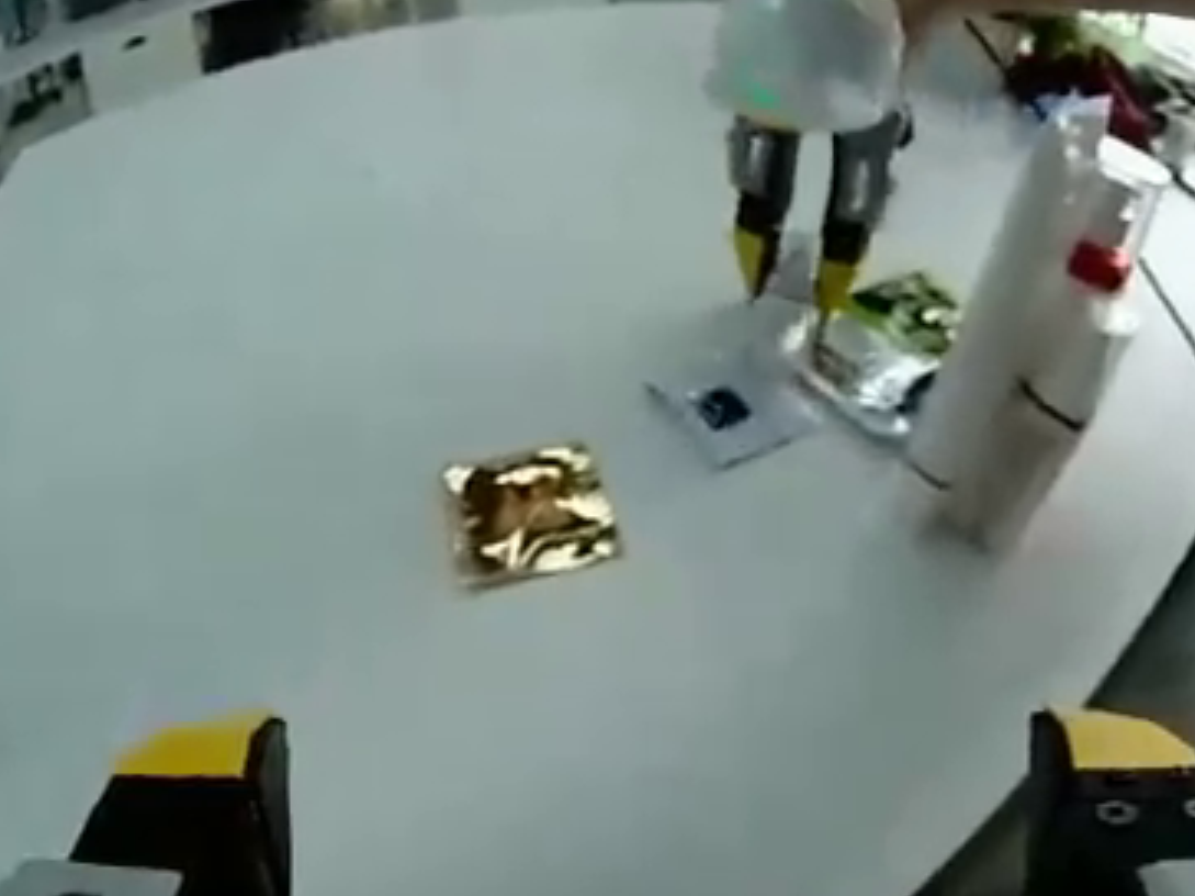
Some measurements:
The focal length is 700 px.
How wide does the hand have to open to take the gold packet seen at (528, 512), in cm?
6.3 cm
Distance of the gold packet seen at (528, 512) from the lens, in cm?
27.7 cm
